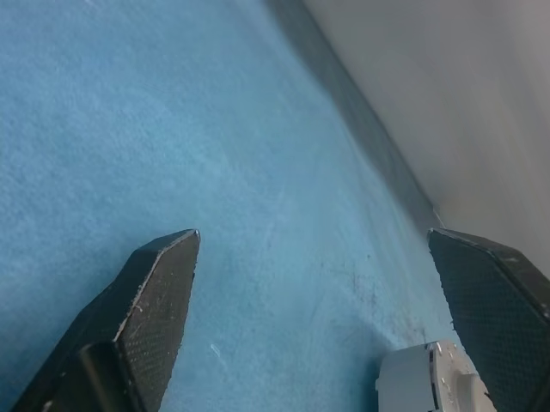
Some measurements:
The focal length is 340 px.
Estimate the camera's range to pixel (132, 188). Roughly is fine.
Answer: I'd say 4 in.
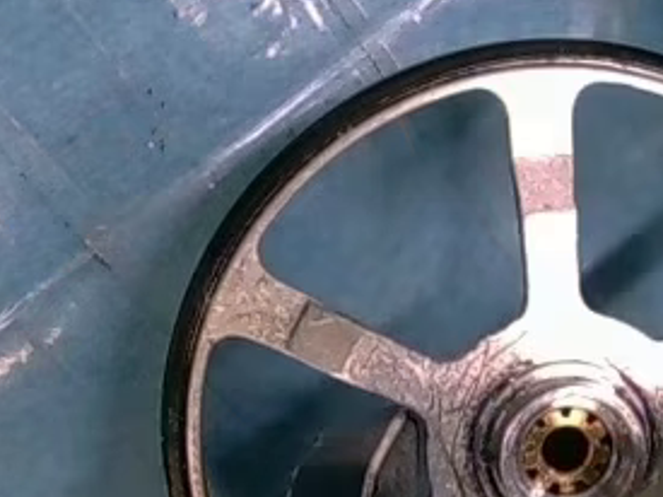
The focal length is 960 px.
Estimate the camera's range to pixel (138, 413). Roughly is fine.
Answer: I'd say 4 in.
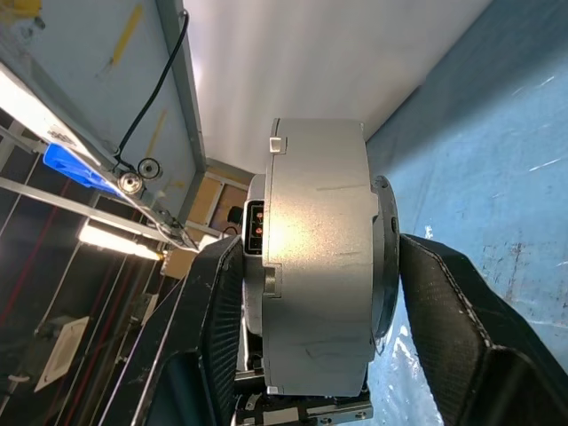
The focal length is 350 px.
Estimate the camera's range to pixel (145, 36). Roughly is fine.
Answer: I'd say 19 in.
